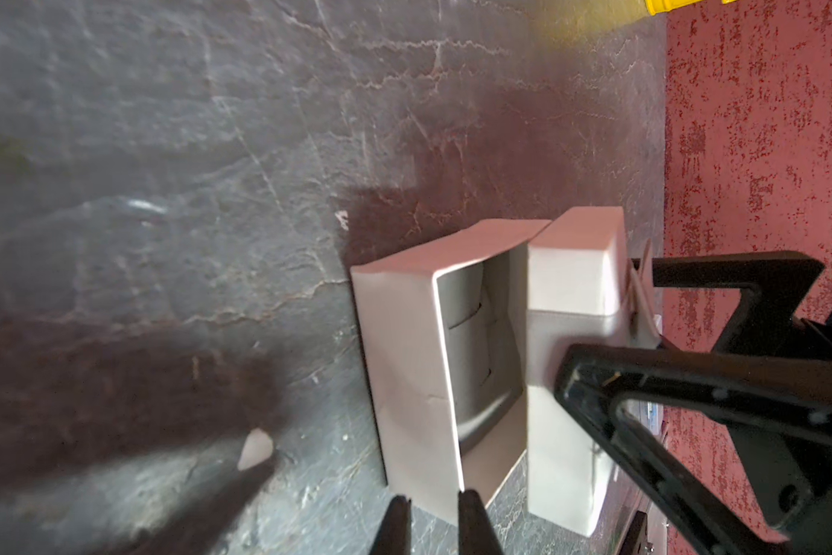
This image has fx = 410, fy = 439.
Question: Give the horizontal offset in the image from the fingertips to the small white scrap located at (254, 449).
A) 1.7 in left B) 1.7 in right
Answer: A) 1.7 in left

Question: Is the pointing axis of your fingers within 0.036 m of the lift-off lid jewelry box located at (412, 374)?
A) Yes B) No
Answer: A) Yes

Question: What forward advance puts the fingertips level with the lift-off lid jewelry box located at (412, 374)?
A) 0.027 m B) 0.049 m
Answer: A) 0.027 m

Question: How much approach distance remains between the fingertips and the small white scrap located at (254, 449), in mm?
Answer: 8 mm.

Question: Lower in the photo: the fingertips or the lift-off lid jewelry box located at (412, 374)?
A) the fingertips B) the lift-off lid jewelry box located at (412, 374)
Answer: A) the fingertips

